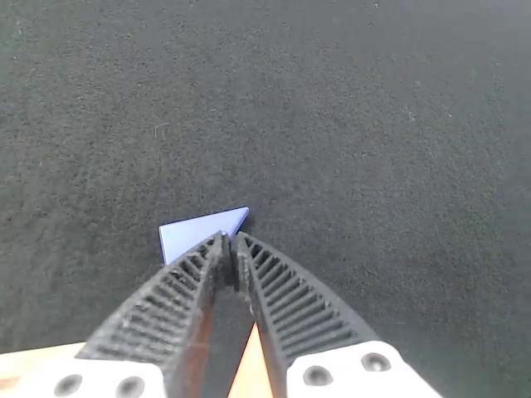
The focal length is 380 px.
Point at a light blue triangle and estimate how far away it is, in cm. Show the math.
Location: (181, 235)
Endpoints: (161, 246), (240, 226)
Apparent size = sqrt((240 - 161)^2 + (246 - 226)^2) = 81 px
Actual size ≈ 4.1 cm
Depth = focal length * actual size / apparent size = 380 * 4.1 / 81 = 19.2 cm
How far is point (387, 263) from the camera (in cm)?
19.9
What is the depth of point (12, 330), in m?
0.17
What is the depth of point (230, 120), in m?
0.23
